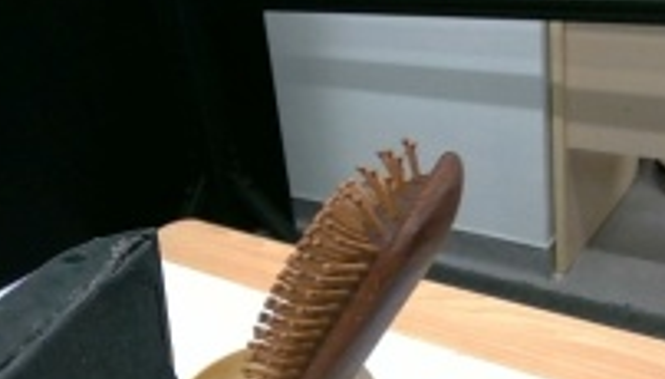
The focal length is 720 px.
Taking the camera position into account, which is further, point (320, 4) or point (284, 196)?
point (284, 196)

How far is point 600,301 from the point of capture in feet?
4.938

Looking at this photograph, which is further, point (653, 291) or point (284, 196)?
point (284, 196)

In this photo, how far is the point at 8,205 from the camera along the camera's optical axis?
152.9 centimetres

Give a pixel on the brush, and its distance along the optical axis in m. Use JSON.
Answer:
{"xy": [353, 288], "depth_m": 0.237}

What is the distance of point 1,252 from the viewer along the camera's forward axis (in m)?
1.534

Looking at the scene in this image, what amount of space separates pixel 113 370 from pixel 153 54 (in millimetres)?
1666

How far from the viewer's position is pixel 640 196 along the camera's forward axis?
1.895 m

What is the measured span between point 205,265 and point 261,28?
98.4cm

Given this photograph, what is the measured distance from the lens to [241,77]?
5.388ft

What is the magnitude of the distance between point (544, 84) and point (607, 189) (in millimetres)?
479

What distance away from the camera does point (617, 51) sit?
4.411 ft

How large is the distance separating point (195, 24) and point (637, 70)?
3.014 ft

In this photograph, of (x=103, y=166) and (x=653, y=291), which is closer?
(x=653, y=291)

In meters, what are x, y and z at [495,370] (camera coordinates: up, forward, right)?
(-0.118, 0.453, 0.107)

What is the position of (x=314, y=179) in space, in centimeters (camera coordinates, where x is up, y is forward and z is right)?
(2.5, 196.6, -4.1)

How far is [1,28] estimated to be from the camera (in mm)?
1467

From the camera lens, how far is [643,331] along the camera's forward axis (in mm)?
1388
